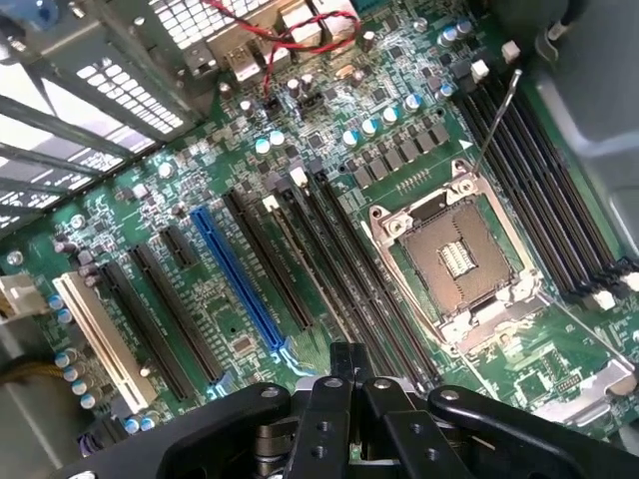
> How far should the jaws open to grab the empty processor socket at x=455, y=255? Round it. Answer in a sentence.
The empty processor socket at x=455, y=255 is roughly 5 cm across.
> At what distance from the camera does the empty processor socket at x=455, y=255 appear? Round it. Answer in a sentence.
The empty processor socket at x=455, y=255 is at a depth of 23 cm.
